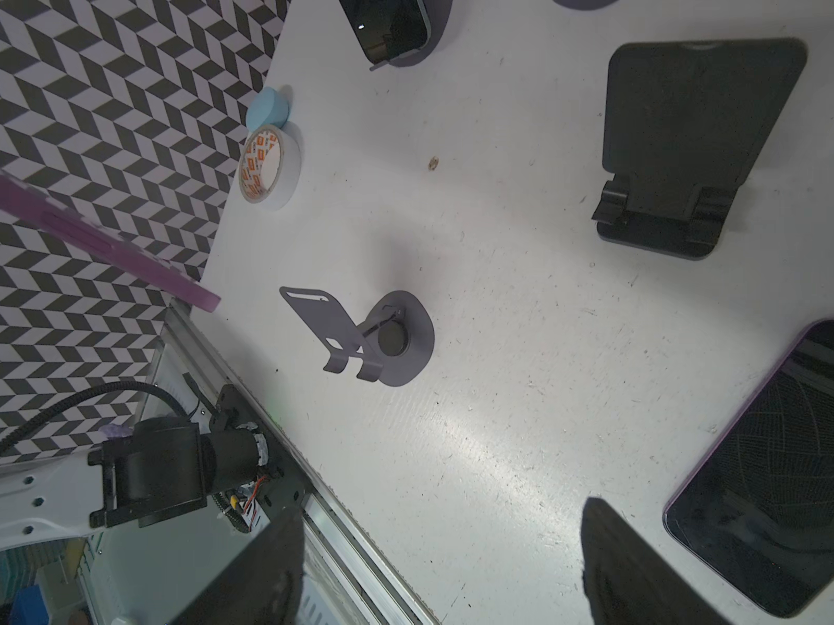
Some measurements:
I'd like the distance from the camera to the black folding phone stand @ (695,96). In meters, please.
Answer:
0.151 m
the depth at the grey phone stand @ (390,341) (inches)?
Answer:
12.9 in
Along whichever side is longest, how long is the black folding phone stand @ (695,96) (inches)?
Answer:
4.5 in
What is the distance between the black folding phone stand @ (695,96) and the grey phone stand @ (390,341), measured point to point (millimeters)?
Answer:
257 mm
